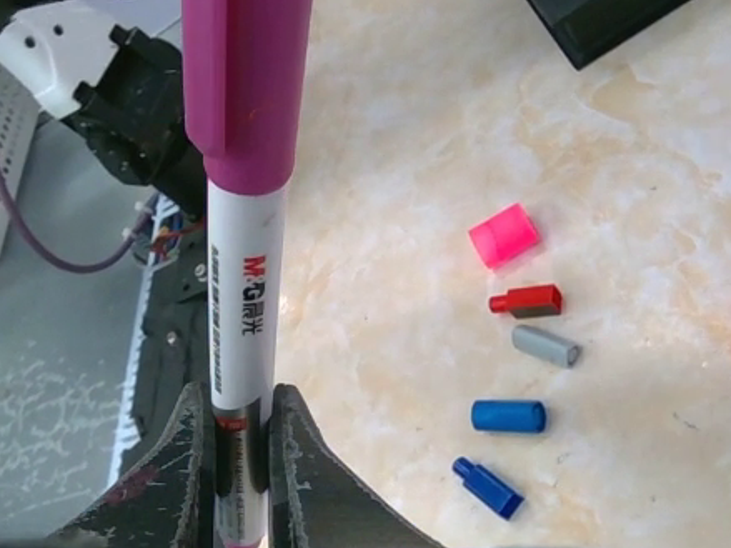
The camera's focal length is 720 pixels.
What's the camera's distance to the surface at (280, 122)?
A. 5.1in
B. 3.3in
B.
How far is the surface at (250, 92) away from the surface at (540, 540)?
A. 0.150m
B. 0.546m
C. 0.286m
C.
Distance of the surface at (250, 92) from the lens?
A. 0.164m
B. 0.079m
B.
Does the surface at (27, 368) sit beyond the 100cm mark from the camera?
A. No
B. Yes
A.
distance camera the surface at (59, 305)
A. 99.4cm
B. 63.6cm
B.
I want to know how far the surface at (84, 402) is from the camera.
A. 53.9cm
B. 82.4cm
A.
